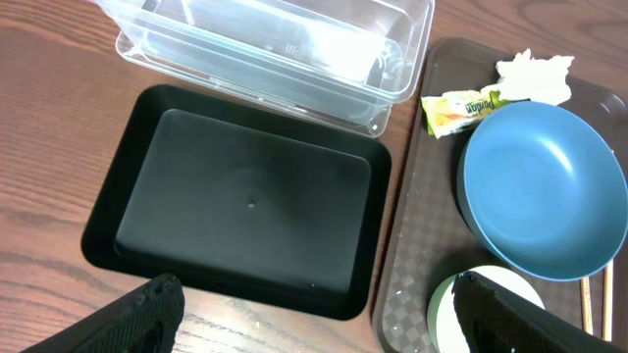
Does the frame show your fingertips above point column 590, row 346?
Yes.
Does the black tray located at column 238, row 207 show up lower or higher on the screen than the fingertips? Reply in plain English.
The black tray located at column 238, row 207 is higher in the photo.
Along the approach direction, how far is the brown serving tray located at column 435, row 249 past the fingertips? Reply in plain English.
Looking down the gripper's axis, the fingertips are behind the brown serving tray located at column 435, row 249 by 21.9 cm.
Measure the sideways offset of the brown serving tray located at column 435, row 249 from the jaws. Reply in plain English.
For the fingers to line up with the brown serving tray located at column 435, row 249, the hand should shift 13.5 cm right.
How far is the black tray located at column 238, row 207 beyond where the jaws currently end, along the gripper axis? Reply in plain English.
The gripper's remaining advance to be level with the black tray located at column 238, row 207 is 22.3 cm.
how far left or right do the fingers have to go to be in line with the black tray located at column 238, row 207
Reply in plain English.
The lateral move that lines the hand up with the black tray located at column 238, row 207 is 8.4 cm left.
